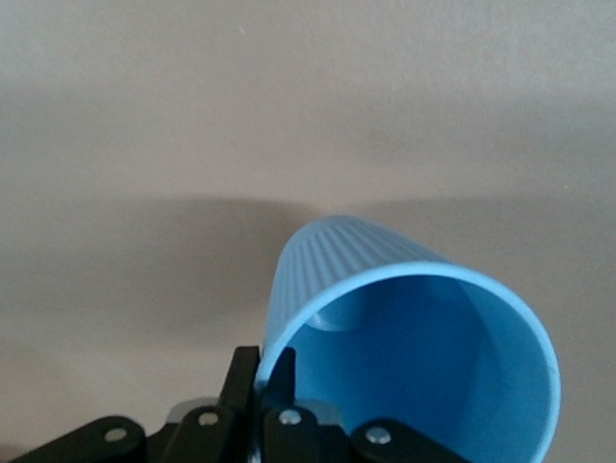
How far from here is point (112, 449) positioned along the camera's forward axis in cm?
10.7

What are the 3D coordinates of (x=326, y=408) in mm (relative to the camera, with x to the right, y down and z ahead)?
(5, 45, 139)

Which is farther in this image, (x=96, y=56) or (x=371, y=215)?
(x=371, y=215)

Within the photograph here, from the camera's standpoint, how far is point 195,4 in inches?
9.57

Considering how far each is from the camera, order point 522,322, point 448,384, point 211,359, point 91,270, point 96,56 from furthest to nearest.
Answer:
point 211,359, point 91,270, point 96,56, point 448,384, point 522,322

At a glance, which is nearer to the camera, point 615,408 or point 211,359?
point 211,359

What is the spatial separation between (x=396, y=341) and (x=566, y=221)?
0.139 metres

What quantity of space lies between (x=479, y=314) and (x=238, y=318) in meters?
0.150

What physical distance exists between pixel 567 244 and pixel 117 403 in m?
0.266

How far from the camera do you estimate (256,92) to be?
258mm

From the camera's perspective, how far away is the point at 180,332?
0.951ft

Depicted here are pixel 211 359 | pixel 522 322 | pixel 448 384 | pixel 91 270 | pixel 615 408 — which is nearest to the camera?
pixel 522 322

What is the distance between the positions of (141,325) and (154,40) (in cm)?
14.8

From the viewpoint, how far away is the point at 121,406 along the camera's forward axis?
0.981ft

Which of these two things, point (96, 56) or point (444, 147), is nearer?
point (96, 56)

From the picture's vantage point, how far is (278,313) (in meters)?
0.146

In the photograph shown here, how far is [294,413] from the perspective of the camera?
4.81 inches

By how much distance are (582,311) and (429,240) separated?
0.342ft

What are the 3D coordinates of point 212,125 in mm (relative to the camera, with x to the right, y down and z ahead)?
(-47, -53, 260)

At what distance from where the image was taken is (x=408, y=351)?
21.0cm

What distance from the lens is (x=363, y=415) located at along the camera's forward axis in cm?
19.2

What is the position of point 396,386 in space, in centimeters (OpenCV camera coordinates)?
(3.2, 5.7, 20.0)

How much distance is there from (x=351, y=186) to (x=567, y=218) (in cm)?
12.3
